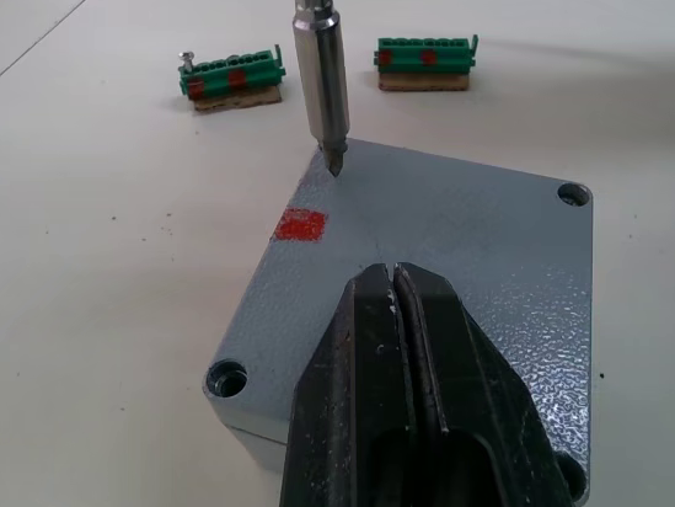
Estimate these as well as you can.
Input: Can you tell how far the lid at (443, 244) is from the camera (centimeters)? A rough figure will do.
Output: Around 11 cm
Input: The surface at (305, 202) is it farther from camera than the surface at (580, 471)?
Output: Yes
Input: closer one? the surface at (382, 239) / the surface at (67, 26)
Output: The surface at (382, 239)
